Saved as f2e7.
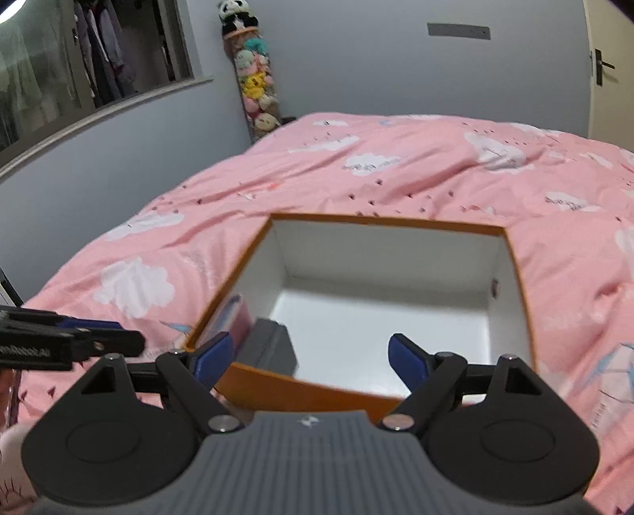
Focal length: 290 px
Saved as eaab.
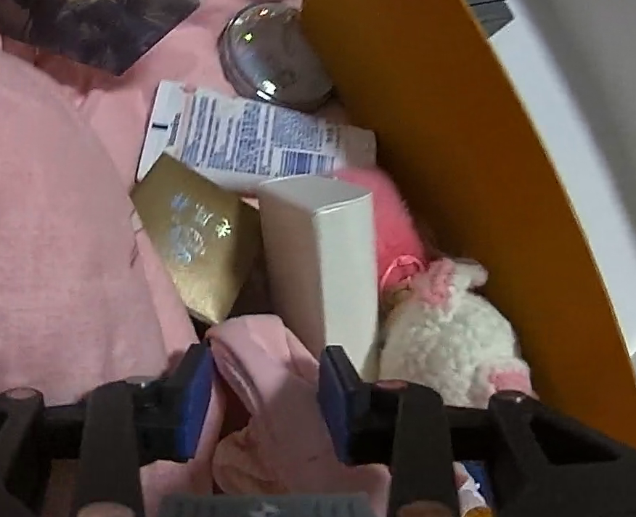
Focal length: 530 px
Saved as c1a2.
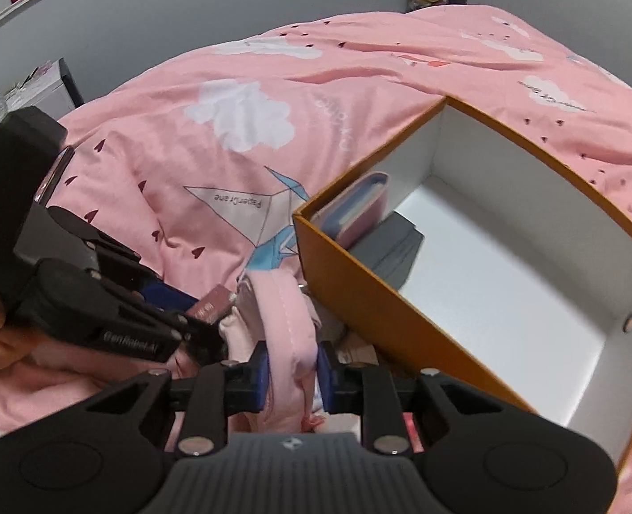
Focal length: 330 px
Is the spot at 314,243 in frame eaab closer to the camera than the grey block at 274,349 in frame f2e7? yes
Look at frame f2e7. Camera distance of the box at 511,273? 25.8 cm
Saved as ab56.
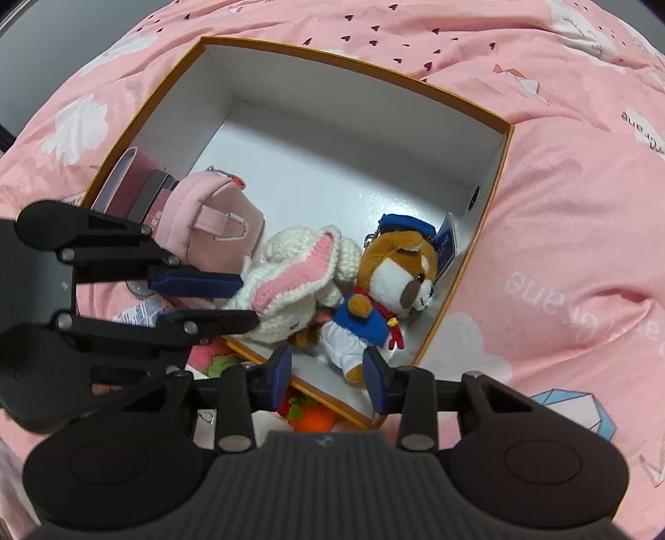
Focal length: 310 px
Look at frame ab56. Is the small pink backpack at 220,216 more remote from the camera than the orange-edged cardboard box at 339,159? no
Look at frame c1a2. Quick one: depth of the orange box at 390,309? 20.3 cm
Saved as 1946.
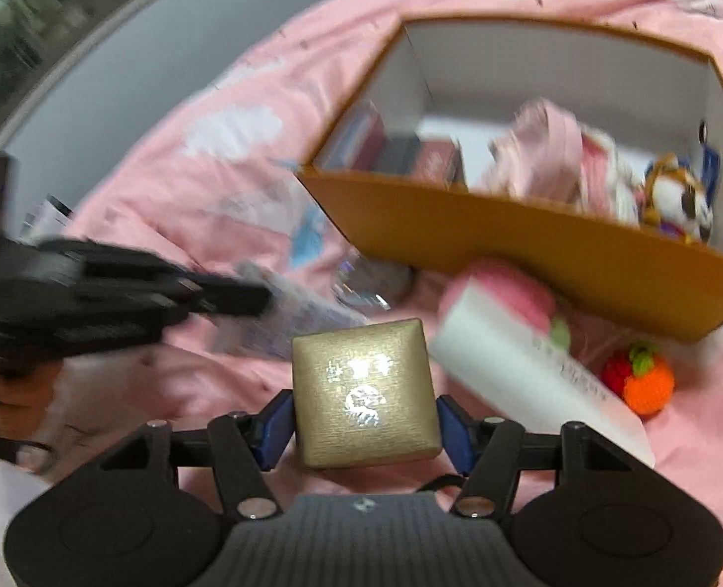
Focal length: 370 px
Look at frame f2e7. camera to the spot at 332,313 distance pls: 39.2 cm
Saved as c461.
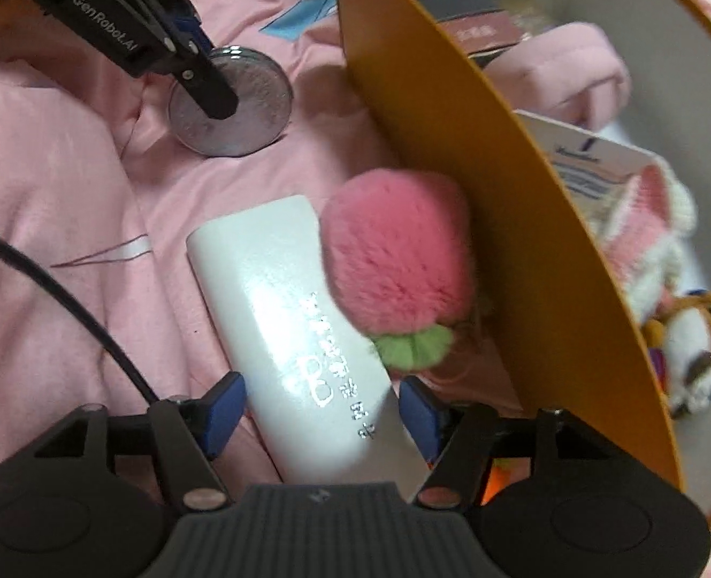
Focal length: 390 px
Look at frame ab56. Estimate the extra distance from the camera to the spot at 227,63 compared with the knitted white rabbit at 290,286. 7.7 cm
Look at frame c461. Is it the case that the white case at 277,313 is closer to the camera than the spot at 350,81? yes
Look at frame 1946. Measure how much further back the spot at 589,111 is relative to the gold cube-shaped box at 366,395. 15.9 cm
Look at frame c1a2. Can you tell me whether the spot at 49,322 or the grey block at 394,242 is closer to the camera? the spot at 49,322
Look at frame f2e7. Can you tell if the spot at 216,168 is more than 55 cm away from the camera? yes
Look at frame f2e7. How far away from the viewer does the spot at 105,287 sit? 36.1 cm
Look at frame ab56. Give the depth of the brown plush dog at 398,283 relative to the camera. 19.3 cm
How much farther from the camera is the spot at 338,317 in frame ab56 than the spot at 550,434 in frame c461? 12.9 cm
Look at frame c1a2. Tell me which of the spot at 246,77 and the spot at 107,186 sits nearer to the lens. the spot at 107,186
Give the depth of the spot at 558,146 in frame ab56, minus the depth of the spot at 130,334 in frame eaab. 7.6 cm
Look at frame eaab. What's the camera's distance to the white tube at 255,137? 26.5 cm
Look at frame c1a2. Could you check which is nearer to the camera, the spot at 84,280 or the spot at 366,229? the spot at 84,280
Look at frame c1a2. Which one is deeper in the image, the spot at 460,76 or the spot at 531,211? the spot at 460,76
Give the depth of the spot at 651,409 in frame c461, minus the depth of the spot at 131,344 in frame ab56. -2.8 cm
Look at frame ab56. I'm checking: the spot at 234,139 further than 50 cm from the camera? no
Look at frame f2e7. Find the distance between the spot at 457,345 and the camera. 31.9 cm
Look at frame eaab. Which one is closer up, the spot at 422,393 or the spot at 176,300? the spot at 422,393
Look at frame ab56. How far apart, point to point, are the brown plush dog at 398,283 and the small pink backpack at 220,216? 12.5 cm
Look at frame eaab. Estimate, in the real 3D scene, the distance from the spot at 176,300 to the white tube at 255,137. 11.9 cm
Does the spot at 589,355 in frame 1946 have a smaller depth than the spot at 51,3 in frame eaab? no
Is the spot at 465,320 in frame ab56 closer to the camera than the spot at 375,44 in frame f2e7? yes
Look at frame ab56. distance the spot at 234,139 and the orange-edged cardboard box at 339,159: 13.1 cm
